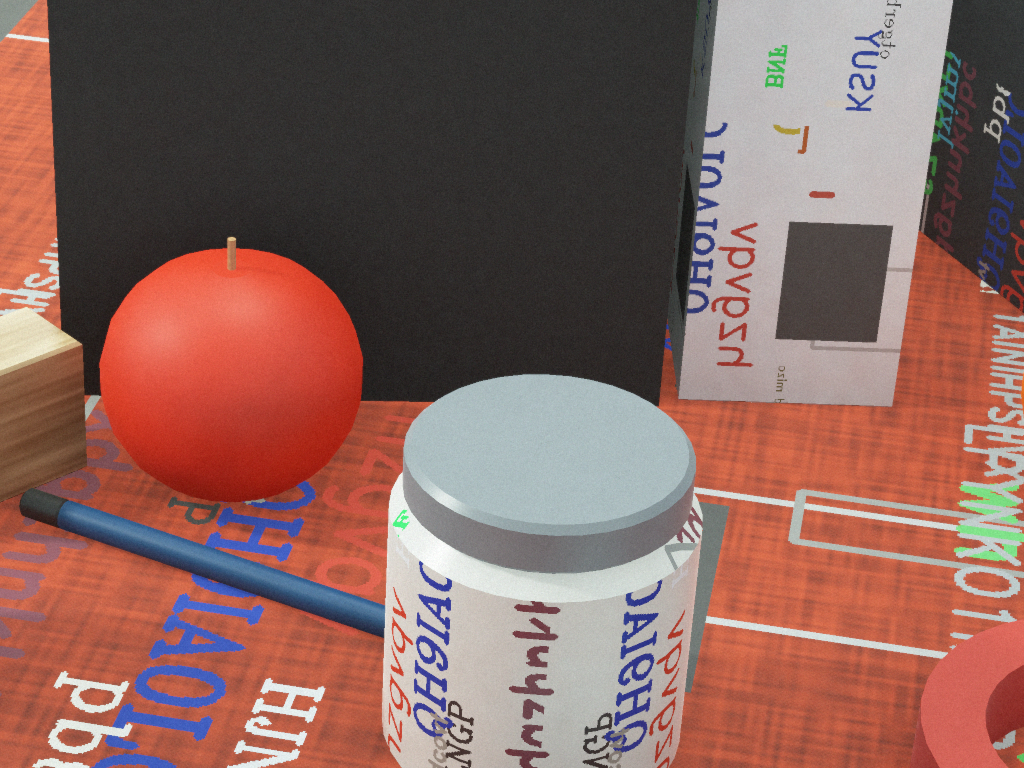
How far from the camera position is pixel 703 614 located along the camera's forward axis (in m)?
0.784

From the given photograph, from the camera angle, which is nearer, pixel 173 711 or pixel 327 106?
pixel 173 711

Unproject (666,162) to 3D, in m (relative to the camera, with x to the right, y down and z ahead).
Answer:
(0.050, -0.071, 0.837)

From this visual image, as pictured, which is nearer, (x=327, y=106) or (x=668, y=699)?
(x=668, y=699)

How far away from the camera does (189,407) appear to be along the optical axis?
30.61 inches

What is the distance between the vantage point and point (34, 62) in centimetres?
109.6

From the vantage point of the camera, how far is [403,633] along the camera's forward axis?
68.5 centimetres

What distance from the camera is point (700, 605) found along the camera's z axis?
788mm

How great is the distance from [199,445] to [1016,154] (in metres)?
0.332

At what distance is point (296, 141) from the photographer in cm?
82.7

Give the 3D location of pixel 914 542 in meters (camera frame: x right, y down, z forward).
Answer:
(0.127, 0.050, 0.823)

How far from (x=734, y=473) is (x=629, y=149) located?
111mm

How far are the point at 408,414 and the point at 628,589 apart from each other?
226 mm

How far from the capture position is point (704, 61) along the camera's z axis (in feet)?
2.773

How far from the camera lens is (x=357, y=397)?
0.810m

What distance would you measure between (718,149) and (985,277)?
0.175m

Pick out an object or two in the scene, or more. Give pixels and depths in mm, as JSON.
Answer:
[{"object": "pen", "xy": [205, 561], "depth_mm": 781}]

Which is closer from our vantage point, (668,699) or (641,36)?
(668,699)
